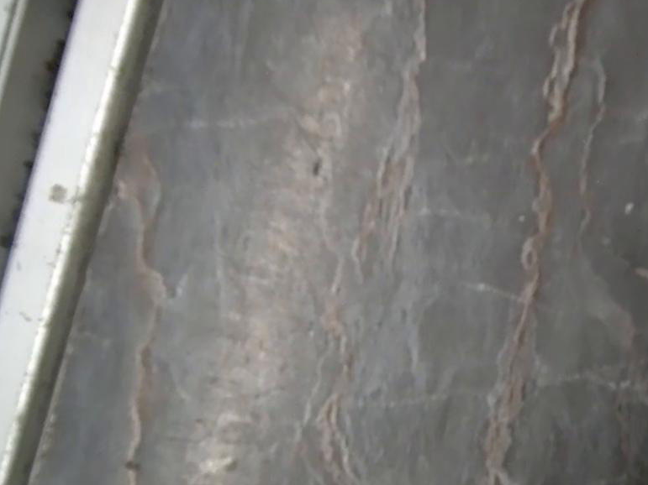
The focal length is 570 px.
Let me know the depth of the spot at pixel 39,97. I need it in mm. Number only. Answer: 115
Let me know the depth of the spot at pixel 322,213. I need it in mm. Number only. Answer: 100
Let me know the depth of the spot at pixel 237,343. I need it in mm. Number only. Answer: 102
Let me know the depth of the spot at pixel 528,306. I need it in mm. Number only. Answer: 89
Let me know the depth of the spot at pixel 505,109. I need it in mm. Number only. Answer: 93
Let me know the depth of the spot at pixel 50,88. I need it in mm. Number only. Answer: 115
